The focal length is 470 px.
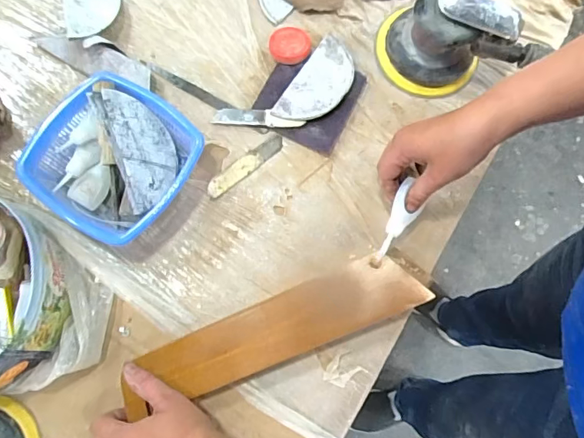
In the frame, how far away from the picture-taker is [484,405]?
1.950 ft

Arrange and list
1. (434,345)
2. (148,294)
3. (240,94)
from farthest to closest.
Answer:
(434,345), (240,94), (148,294)

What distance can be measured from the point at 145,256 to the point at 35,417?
18.1 centimetres

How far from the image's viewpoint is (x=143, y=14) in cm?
55.4

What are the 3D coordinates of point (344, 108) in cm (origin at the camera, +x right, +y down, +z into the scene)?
(5.8, -12.2, 52.1)

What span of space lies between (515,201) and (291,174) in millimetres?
979

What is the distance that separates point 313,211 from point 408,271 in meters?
0.116

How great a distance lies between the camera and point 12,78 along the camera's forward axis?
531mm

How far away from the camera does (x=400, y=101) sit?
1.752 ft

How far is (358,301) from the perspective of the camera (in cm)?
45.8

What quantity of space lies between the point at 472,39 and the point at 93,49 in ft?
1.333

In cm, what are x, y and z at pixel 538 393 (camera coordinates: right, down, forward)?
(28.0, 19.8, 53.5)

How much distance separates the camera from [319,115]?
20.11 inches

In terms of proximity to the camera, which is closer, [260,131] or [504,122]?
[504,122]

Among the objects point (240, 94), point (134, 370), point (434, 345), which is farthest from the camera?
point (434, 345)

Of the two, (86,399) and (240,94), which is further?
(240,94)

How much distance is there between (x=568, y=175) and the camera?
1298mm

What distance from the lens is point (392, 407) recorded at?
3.555ft

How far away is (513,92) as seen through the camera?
376 mm

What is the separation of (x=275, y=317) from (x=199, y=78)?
0.934 feet

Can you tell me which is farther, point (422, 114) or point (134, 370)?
point (422, 114)

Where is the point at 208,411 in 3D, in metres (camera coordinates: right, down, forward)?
(-0.080, 0.186, 0.454)

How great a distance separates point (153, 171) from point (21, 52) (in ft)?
0.753
